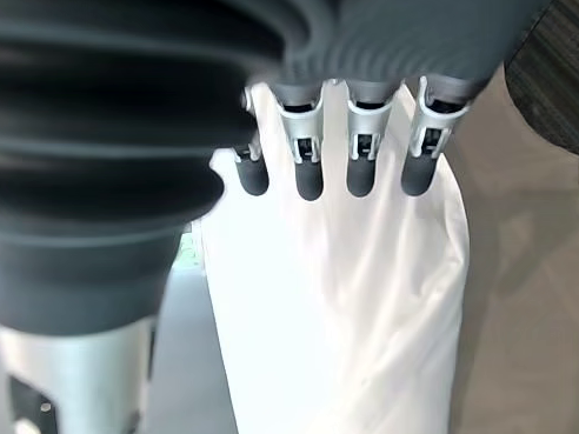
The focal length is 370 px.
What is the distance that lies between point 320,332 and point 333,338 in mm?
13

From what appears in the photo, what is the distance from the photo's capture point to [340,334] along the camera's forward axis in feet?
0.975

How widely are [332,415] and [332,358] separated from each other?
44mm

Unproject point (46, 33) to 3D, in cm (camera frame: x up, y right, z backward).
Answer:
(2.2, -3.0, -4.9)

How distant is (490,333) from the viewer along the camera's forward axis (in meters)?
0.304

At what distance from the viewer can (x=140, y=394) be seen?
0.272 ft

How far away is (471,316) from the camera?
1.017ft

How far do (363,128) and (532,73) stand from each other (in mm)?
751

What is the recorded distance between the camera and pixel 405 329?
0.276 meters

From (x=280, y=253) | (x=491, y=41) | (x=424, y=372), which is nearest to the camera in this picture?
(x=491, y=41)

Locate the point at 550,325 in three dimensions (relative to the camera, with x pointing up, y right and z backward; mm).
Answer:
(-99, 237, -320)

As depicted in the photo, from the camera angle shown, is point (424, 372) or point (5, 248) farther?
point (424, 372)

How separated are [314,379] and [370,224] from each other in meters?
0.142

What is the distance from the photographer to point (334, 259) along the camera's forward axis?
32.1cm

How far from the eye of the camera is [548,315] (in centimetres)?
32.5

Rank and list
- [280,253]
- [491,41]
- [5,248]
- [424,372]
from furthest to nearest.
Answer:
[280,253], [424,372], [491,41], [5,248]

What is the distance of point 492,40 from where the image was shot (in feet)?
0.270

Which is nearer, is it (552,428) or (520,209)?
(552,428)

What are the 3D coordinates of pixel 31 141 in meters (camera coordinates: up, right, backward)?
(0.010, -0.035, -0.054)

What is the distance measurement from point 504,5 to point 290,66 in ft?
0.138

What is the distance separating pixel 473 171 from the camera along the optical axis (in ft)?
1.337

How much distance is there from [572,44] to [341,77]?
2.516 feet

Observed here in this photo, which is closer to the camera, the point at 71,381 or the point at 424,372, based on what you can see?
the point at 71,381
